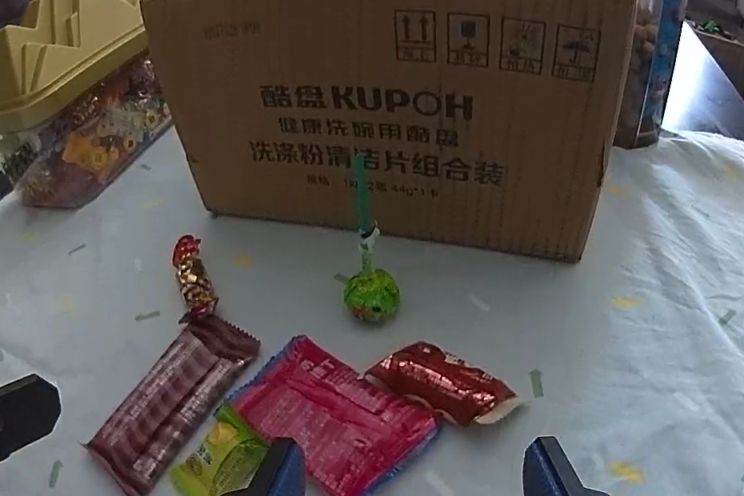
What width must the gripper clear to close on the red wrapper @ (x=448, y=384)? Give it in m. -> 0.024 metres.
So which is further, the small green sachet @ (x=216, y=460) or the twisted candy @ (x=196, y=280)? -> The twisted candy.
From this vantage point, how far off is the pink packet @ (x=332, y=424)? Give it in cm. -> 18.5 centimetres.
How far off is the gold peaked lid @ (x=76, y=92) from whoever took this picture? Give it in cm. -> 27.3 centimetres.
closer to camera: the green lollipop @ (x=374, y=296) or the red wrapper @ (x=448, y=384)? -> The red wrapper.
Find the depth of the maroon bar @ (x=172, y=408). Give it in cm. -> 20.0 centimetres.
